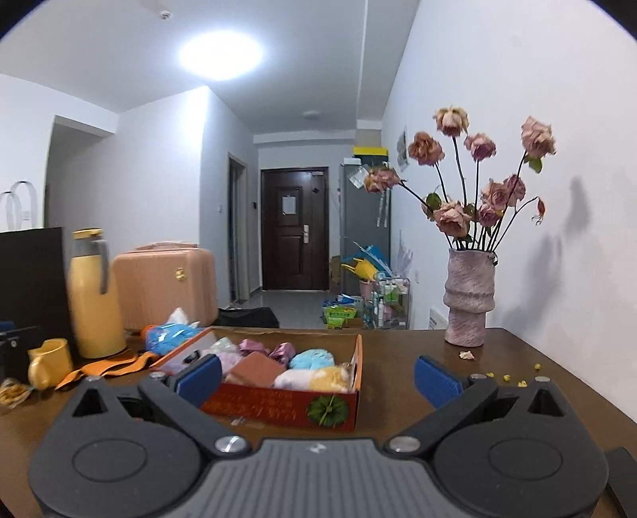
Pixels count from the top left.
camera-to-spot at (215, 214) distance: 3.24 m
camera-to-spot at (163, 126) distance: 2.67 m
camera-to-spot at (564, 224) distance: 0.51 m
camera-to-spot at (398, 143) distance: 2.40 m
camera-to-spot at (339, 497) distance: 0.04 m
